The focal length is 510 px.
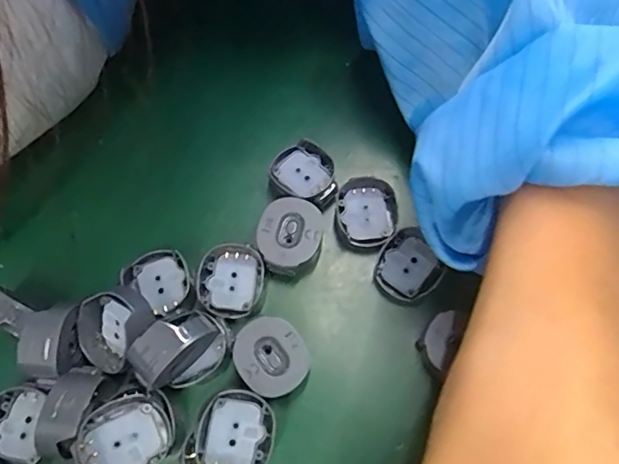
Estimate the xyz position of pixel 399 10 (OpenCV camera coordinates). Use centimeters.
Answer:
(3.2, -8.0, 18.2)

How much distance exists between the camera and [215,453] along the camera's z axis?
16.7 cm

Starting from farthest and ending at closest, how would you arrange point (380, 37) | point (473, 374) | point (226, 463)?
point (380, 37) > point (226, 463) > point (473, 374)

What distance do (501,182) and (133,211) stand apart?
6.38 inches

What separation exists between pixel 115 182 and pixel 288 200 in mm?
82

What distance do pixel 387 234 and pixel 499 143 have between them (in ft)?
0.285

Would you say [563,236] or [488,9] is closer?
[563,236]

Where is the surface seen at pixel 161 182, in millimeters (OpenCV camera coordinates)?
(-66, -22, 230)

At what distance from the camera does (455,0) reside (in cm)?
17.2

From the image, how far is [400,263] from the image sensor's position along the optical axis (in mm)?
199

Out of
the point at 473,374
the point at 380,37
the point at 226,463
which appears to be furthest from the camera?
the point at 380,37

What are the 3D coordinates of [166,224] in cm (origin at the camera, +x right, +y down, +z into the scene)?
(-6.2, -0.3, 22.5)

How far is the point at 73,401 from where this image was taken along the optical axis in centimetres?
17.0

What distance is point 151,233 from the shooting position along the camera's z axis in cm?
22.3

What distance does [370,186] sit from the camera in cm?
20.8

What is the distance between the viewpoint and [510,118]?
0.393 feet

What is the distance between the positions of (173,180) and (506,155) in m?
0.155

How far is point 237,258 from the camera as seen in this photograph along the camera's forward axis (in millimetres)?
202

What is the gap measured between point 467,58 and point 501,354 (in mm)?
113

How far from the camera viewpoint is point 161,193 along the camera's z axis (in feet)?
0.752

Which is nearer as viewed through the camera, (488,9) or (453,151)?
(453,151)
